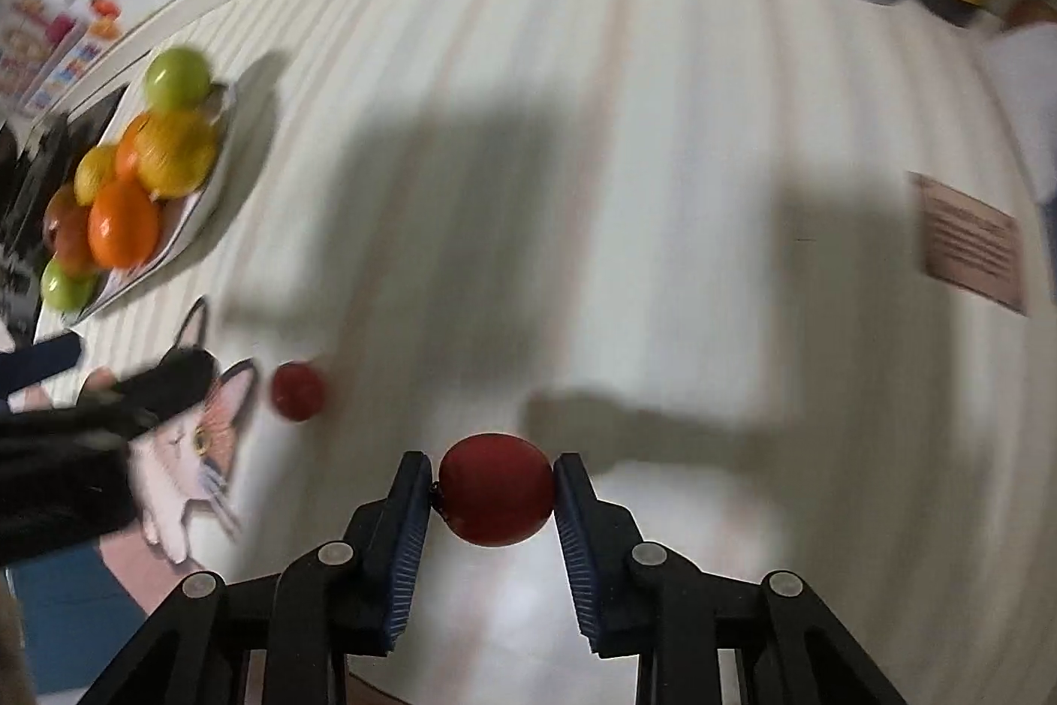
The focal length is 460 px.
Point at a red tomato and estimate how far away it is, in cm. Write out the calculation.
Pixel: (495, 479)
Endpoints: (496, 433), (496, 546)
Apparent size = 546 - 433 = 113 px
True size ≈ 2.9 cm
Distance = focal length × true size / apparent size = 460 × 2.9 / 113 = 11.8 cm
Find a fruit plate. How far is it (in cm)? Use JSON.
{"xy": [194, 208], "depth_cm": 20.9}
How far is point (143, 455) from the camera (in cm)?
23.2
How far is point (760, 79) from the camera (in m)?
0.15
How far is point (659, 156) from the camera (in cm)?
16.3
